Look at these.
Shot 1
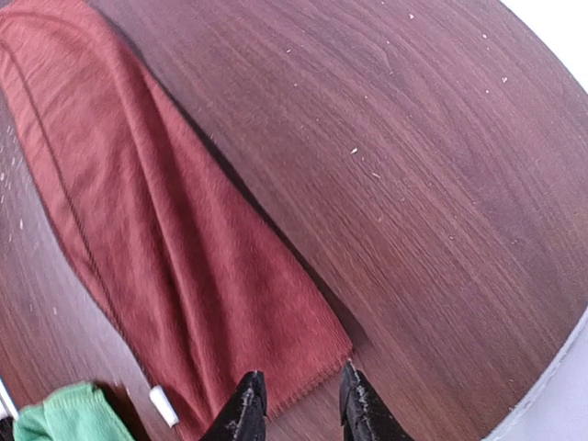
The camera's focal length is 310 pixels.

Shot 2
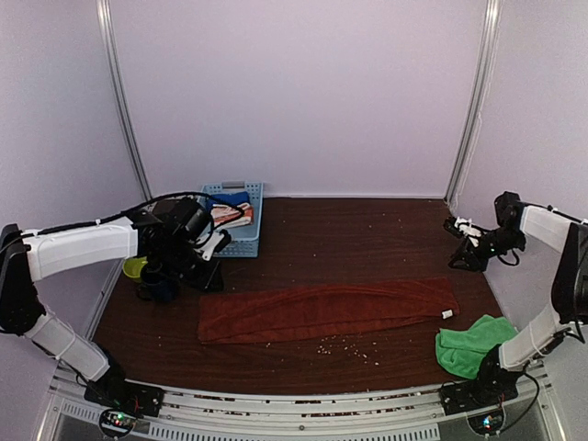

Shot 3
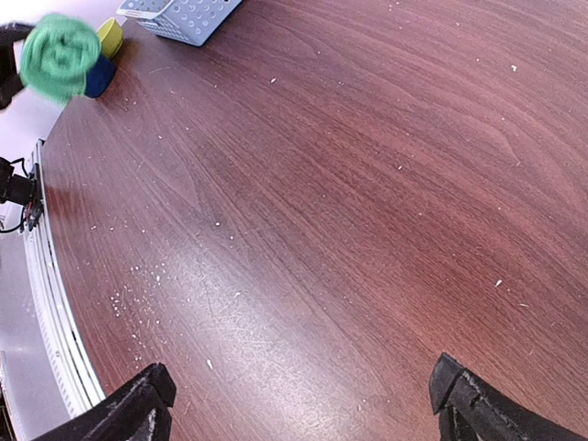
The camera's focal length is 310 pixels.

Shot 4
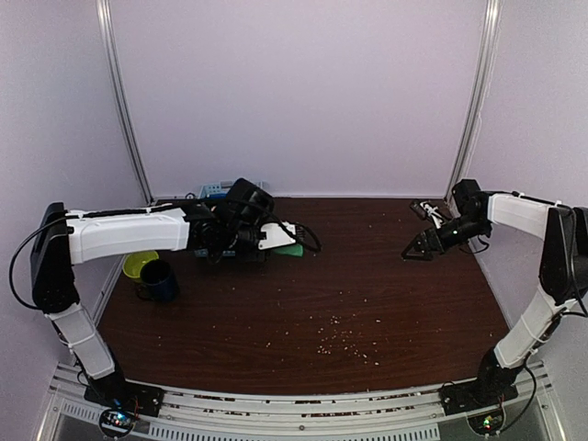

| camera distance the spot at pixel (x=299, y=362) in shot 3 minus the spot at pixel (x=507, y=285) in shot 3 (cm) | 4.5 |
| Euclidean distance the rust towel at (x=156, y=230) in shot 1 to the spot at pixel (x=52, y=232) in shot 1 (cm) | 10.9 |
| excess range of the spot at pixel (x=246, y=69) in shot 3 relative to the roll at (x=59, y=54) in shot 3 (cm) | 14.1 |
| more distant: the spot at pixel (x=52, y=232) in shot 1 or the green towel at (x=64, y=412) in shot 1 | spot at pixel (x=52, y=232) in shot 1 |
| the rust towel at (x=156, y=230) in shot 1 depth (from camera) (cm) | 19.9 |
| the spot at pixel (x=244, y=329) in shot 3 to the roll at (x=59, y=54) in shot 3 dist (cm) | 27.0 |
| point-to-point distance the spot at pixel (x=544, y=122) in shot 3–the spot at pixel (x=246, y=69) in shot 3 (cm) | 29.2 |
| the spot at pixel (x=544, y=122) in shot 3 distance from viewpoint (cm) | 17.5 |
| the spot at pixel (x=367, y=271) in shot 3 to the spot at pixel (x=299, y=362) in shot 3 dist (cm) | 8.3 |
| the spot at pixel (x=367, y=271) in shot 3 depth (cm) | 21.0 |
